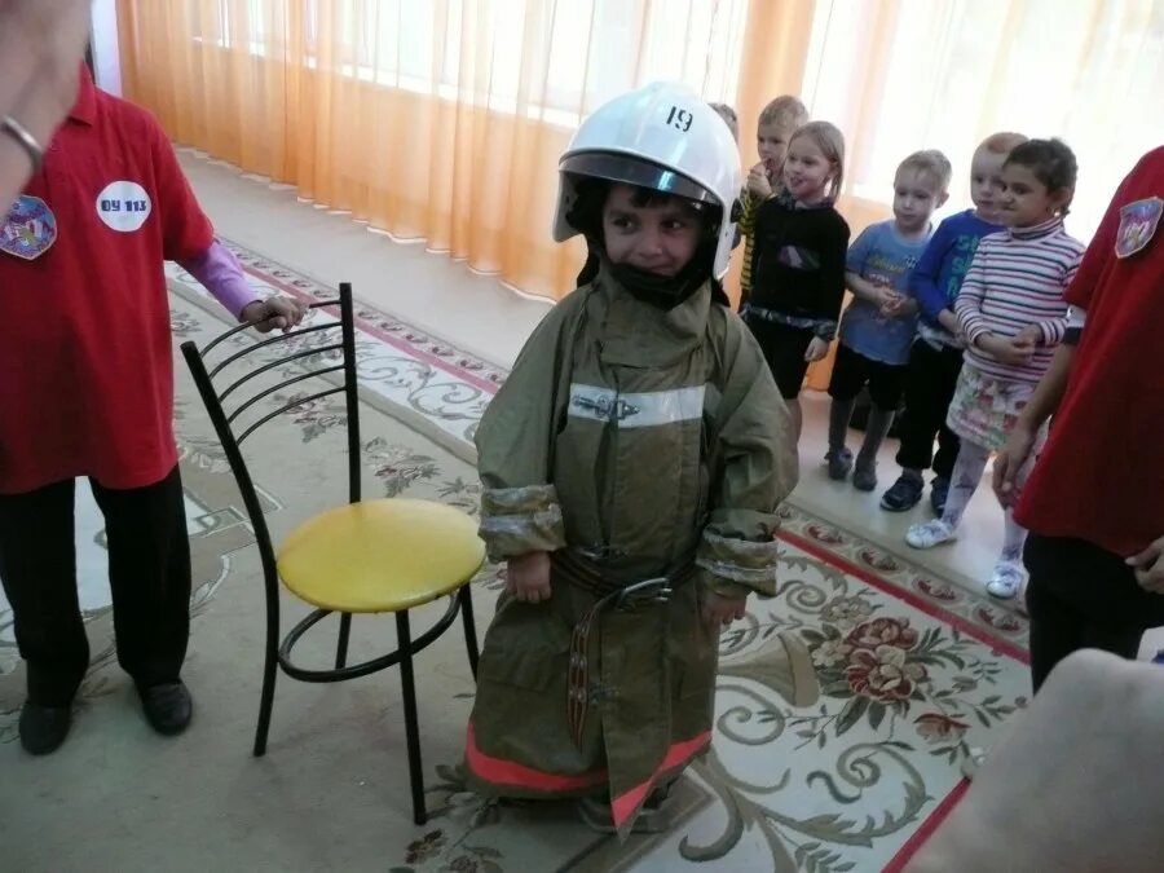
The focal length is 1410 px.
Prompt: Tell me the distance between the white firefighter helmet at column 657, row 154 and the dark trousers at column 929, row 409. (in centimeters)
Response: 179.9 cm

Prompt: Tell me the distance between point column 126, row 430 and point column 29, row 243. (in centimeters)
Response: 36.8 cm

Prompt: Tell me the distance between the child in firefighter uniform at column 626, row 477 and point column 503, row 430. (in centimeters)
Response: 21.6 cm

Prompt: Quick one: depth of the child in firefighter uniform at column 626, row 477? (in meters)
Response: 2.318 m

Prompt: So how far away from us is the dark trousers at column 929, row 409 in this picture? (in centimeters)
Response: 377.3 cm

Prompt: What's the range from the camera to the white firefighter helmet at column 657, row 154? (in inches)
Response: 87.0 in

